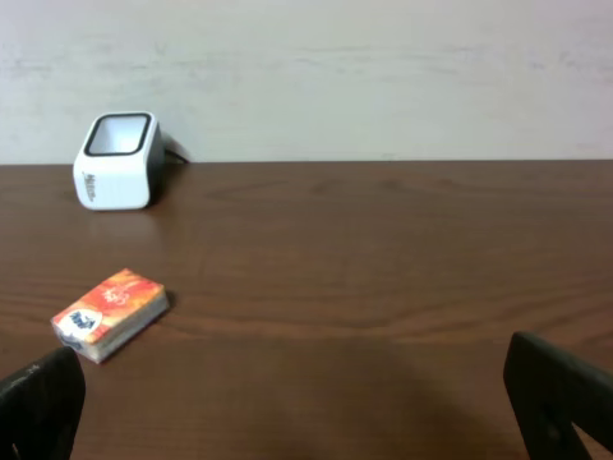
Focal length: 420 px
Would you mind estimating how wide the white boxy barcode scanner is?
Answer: 10.5 cm.
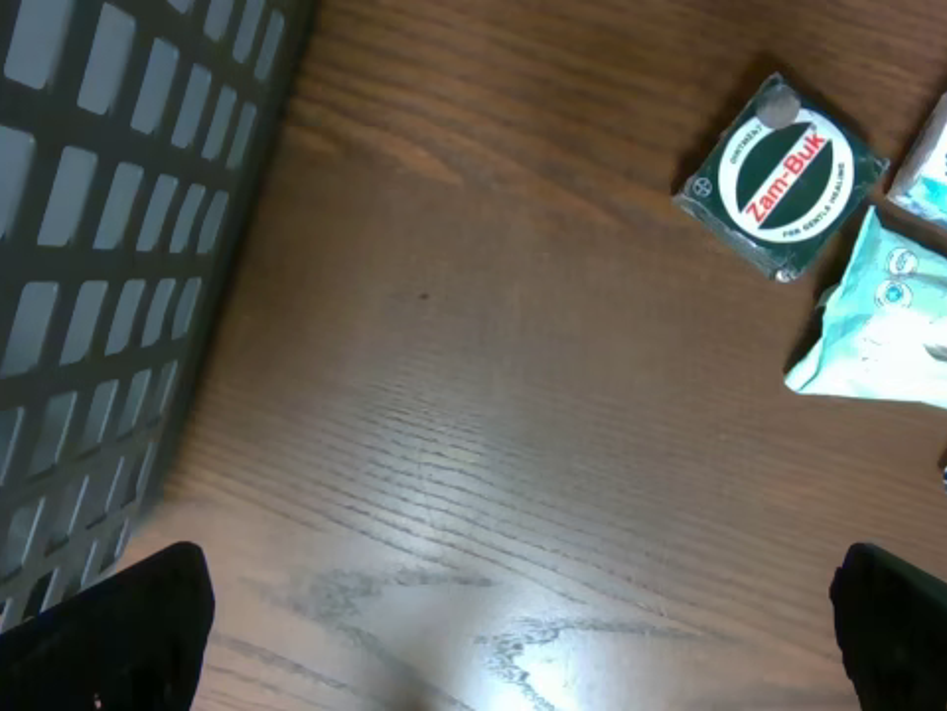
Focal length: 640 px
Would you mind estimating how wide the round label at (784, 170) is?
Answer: 5.5 cm.
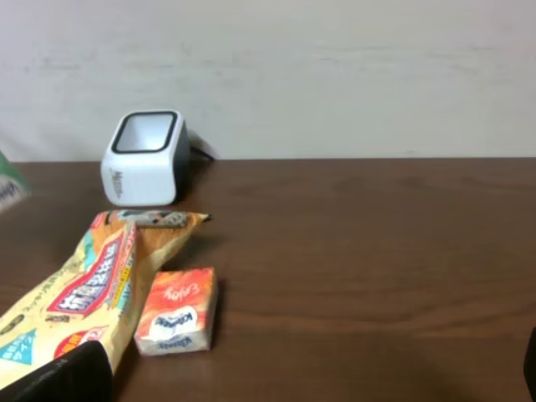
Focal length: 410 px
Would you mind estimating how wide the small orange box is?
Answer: 5.3 cm.
